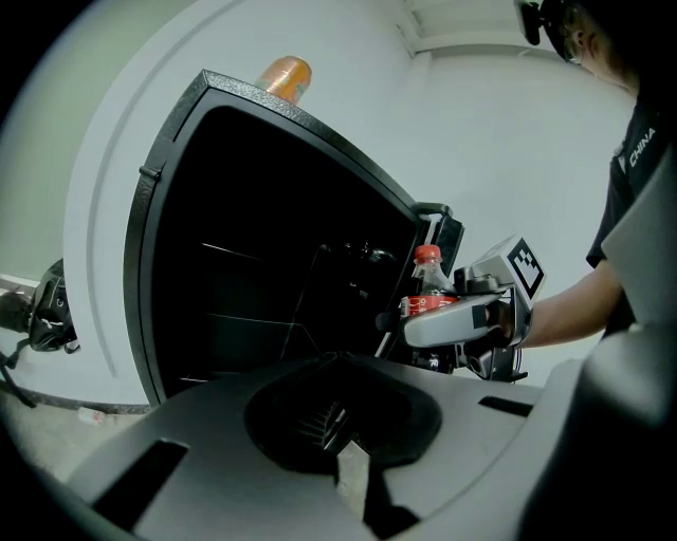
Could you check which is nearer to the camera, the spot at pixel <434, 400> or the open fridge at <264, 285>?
The nearer one is the spot at pixel <434, 400>.
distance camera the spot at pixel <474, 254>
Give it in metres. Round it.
Somewhere near 0.45 metres.
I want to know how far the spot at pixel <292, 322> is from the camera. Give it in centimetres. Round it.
Depth: 53 centimetres.
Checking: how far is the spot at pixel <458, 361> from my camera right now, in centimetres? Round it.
It's 17 centimetres away.
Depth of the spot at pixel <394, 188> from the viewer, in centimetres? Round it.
Its depth is about 21 centimetres.
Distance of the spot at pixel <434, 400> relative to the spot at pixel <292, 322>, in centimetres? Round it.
My estimate is 54 centimetres.
